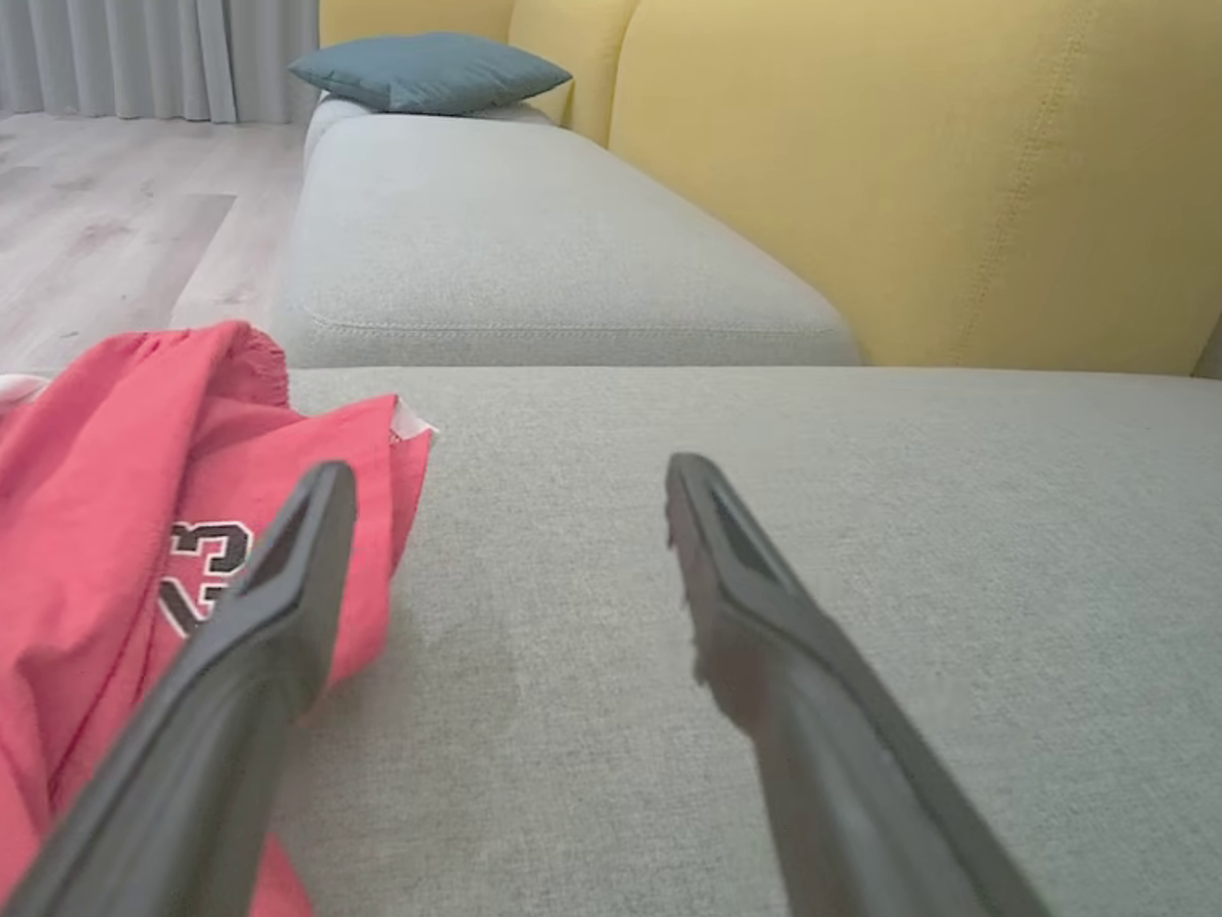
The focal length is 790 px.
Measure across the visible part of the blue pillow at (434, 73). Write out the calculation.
True size ~ 64.8 cm
Opposite edges: (291, 67), (570, 79)
Size in pixels = sqrt((570 - 291)**2 + (79 - 67)**2) = 279 px
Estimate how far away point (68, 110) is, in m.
3.35
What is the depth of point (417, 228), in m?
0.81
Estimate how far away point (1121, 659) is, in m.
0.29
